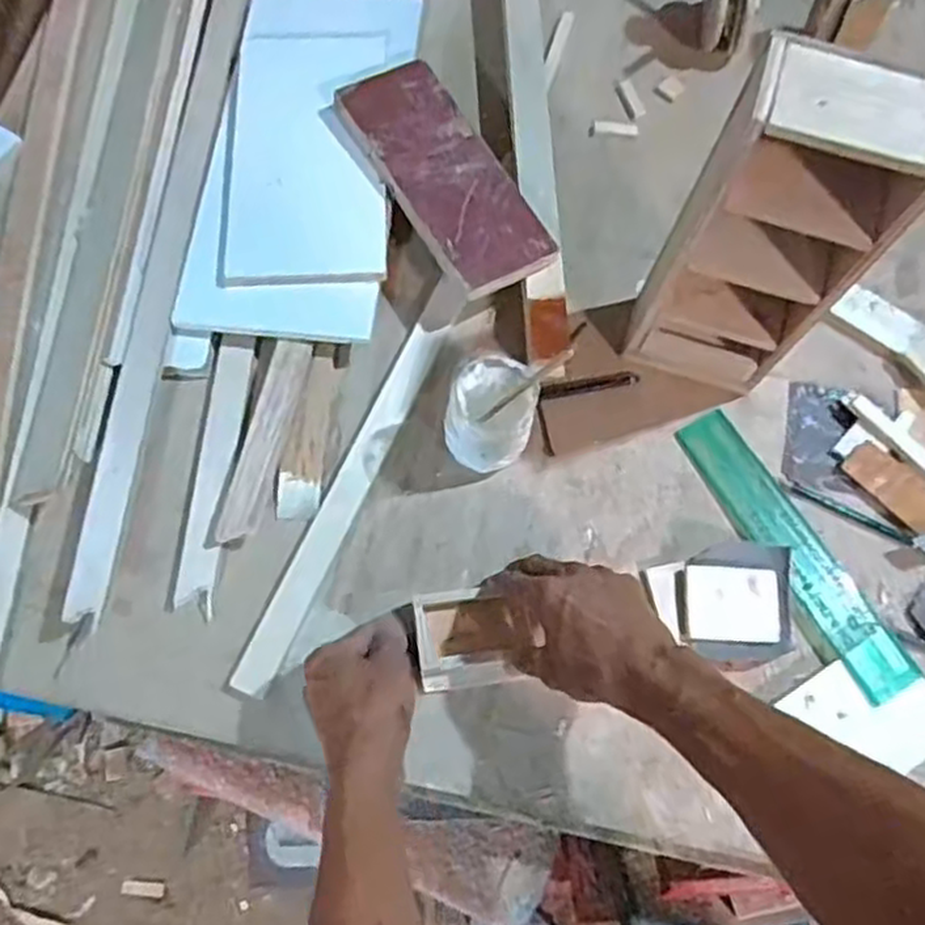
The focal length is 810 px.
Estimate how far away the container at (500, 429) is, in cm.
62.6
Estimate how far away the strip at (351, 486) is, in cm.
63.2
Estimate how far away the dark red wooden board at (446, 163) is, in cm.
68.0
